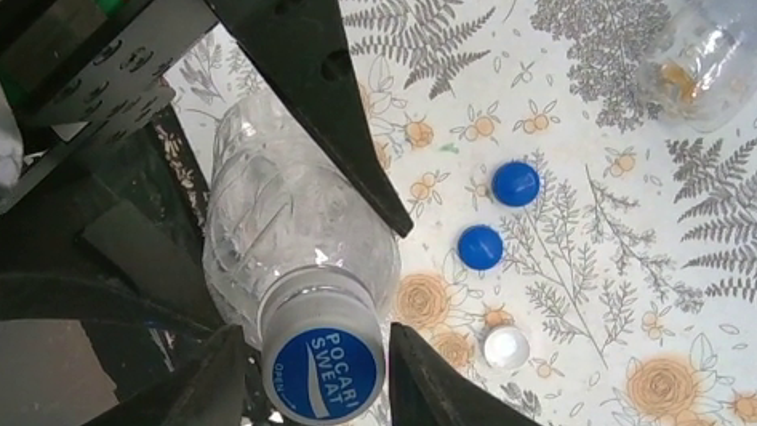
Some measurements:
- the white cap @ (506, 348) breadth: 3.0 cm
- camera-nearest of the white cap @ (506, 348) and the blue Pocari Sweat cap @ (322, 370): The blue Pocari Sweat cap
- the Pepsi-labelled bottle @ (754, 0) distance to camera: 33.6 cm
- the Pepsi-labelled bottle @ (754, 0) to the blue Pocari Sweat cap @ (322, 370) dist: 34.2 cm
